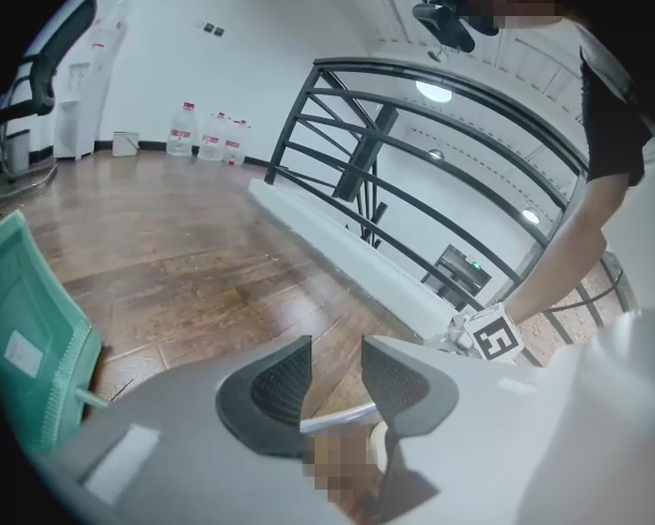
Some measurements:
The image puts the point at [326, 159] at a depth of 2.2 feet.
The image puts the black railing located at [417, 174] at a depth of 13.1 feet.
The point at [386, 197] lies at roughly 14.0 feet from the camera.
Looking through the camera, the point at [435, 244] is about 12.8 feet away.
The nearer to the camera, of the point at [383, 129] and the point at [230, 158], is the point at [383, 129].
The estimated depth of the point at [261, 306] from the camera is 1.2 feet.
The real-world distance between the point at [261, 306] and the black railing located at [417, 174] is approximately 17.4 feet.
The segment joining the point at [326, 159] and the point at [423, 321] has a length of 2.6 feet.
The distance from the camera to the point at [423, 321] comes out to 1.7 feet.
